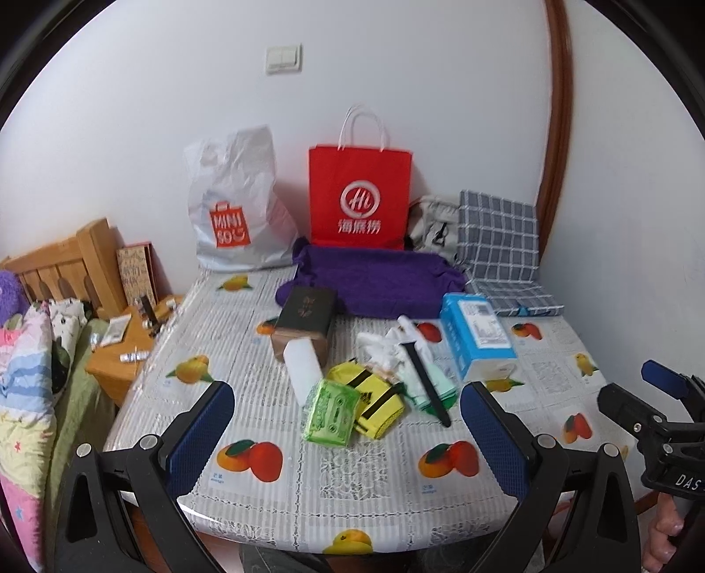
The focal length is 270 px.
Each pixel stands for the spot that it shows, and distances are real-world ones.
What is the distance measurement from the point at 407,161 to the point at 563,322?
1.754 feet

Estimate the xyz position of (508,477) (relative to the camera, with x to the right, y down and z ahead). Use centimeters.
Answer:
(5.1, 5.5, 6.3)

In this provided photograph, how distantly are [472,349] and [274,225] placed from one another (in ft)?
1.464

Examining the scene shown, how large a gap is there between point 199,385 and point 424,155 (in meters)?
0.723

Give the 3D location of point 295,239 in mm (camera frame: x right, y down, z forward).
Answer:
(-126, -159, 625)

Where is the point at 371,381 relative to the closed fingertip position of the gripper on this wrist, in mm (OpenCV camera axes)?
(32, 67, 227)

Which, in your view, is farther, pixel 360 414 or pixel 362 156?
pixel 362 156

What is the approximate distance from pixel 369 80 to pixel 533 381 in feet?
2.456

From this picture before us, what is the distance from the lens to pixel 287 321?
385 millimetres

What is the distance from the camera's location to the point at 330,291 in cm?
45.1

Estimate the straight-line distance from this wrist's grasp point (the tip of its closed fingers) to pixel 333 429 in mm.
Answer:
182

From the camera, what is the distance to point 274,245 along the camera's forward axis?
57.4 cm

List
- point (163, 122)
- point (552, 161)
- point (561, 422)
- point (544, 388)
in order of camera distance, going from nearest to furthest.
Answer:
point (561, 422)
point (544, 388)
point (163, 122)
point (552, 161)

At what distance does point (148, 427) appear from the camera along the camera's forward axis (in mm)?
276

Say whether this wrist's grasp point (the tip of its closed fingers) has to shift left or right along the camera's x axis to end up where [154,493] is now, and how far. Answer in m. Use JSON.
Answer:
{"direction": "left", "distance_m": 0.048}

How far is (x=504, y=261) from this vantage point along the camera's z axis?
0.599 metres

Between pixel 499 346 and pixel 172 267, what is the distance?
0.935m

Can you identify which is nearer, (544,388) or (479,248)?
(544,388)

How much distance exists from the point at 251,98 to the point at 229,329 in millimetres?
570

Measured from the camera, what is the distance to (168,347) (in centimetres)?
39.9

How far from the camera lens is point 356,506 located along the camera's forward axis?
238mm

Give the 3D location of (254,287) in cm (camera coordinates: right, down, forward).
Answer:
(-20.0, -4.0, 55.5)

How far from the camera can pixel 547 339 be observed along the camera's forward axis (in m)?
0.462

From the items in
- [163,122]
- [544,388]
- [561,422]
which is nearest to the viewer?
[561,422]

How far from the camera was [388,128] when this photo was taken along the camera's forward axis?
577mm

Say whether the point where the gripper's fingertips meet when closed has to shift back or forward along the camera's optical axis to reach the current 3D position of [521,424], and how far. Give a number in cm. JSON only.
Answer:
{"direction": "back", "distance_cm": 5.8}

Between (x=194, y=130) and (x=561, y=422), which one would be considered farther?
(x=194, y=130)
